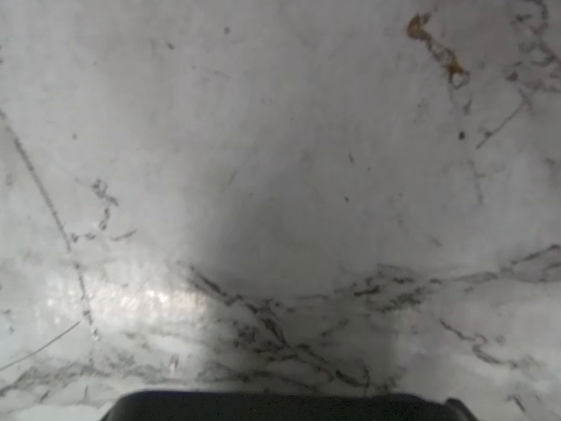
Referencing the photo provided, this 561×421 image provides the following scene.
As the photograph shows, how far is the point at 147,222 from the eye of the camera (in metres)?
0.11

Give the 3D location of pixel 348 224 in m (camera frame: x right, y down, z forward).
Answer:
(0.018, 0.003, 0.104)

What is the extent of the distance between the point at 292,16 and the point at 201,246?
0.198ft

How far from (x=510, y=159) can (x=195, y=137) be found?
0.08 metres

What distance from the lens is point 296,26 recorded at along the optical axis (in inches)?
3.45

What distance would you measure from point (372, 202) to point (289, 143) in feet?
0.09

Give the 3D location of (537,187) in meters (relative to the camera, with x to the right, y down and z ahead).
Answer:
(0.065, -0.006, 0.098)

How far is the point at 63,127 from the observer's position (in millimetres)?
100

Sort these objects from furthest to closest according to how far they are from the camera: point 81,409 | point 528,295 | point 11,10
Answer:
1. point 81,409
2. point 528,295
3. point 11,10

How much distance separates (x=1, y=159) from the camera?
0.341 feet

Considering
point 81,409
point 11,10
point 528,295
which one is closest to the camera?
point 11,10

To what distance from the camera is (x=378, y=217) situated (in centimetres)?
10.3

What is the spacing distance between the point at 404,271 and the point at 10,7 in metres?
0.12

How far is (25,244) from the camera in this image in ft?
0.37

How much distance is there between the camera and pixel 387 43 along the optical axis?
88 mm

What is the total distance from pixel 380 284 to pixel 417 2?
6.7 cm

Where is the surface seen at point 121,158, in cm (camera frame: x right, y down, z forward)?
(-4.1, -1.3, 10.2)

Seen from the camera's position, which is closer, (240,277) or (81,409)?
(240,277)

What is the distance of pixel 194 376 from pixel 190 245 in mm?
45

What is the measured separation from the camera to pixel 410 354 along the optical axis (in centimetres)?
11.9

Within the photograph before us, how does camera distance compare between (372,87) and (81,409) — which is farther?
(81,409)

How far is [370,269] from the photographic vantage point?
0.11 m

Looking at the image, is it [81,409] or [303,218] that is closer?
[303,218]
